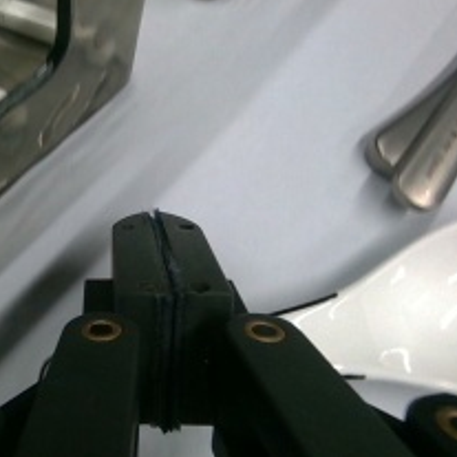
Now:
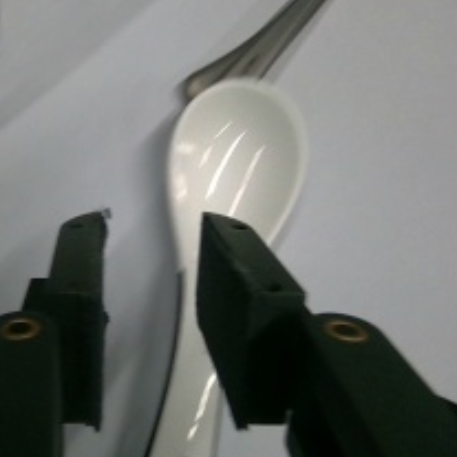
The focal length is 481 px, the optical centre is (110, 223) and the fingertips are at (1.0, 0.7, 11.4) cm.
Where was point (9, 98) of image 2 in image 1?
[153, 167]
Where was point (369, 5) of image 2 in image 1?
out of view
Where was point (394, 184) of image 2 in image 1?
out of view
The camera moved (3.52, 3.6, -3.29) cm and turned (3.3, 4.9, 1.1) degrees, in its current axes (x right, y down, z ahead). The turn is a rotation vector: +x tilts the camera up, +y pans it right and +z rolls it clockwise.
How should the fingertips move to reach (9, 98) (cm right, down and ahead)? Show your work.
In image 1: (153, 167)
Lens distortion: small
With the camera's turn undone = (153, 167) rotated by (-3.3, -4.9, -1.1) degrees = (111, 195)
Disparity in x = 111 - 9 = 102 px
Pixels from centre = 111 - 110 = 1 px
Depth = (focal length · move right - pixels from centre · move ahead) / disparity = (481 · 3.52 - 1 · (-3.29)) / 102 = (1693.12 - (-3.29)) / 102 = 1696.41 / 102 = 16.6 cm
Right of the camera = (x - centre x) · depth / focal length = (9 - 110) · 16.6 / 481 = -3.5 cm
Down from the camera = (y - centre y) · depth / focal length = (98 - 223) · 16.6 / 481 = -4.3 cm
From the fingertips = (right, down, depth) - fingertips = (-3.5, -4.3, 16.6) - (1.0, 0.7, 11.4) = (-4.5, -5.0, 5.2) cm
Between the fingers? no
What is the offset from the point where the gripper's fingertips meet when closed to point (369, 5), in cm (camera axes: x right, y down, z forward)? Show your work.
In image 1: out of view, so can't triangulate
Estimated depth ≈ 22.1 cm
Right of the camera = (x - centre x) · depth / focal length = (369 - 110) · 22.1 / 481 = 11.9 cm
Down from the camera = (y - centre y) · depth / focal length = (5 - 223) · 22.1 / 481 = -10.0 cm
From the fingertips = (right, down, depth) - fingertips = (11.9, -10.0, 22.1) - (1.0, 0.7, 11.4) = (10.9, -10.7, 10.7) cm
Between the fingers? no
